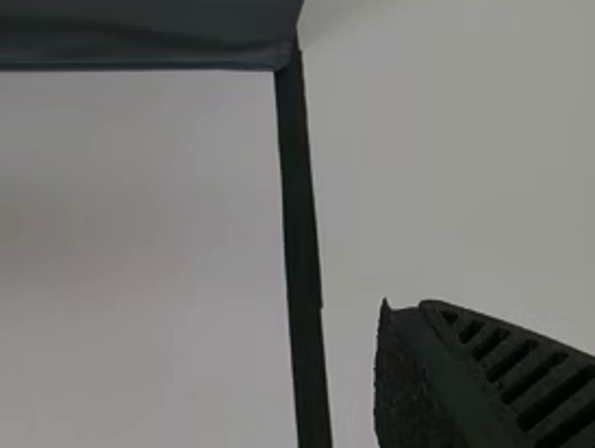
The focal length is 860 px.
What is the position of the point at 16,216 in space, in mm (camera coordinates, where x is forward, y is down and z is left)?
(467, -5, 159)

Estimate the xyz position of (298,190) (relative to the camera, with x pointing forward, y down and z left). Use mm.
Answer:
(511, -19, 1)

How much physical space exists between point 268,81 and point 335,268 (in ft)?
0.435

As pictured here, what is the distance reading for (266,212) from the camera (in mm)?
500

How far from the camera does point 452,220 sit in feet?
1.710

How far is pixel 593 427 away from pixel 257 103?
45.9 centimetres

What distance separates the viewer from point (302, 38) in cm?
56.6

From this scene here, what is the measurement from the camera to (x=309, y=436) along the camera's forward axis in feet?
1.450

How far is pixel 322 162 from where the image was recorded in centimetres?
52.4

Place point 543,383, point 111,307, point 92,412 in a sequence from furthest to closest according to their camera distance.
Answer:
1. point 111,307
2. point 92,412
3. point 543,383

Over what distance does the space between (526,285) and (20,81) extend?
32.2cm

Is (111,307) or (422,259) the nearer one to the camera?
(111,307)

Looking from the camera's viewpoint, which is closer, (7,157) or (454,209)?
(7,157)

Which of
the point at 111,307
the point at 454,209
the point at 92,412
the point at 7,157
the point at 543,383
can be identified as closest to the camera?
the point at 543,383

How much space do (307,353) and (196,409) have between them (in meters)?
0.068

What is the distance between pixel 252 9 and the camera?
1.665 ft

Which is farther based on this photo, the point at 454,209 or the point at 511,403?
the point at 454,209

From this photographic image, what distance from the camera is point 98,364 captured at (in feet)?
1.431

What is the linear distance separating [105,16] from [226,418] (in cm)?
23.8

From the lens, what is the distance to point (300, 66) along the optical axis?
556 mm

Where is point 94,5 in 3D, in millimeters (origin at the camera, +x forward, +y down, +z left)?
(478, -124, 115)

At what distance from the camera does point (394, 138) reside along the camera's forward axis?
0.542m

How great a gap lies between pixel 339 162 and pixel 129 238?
137mm
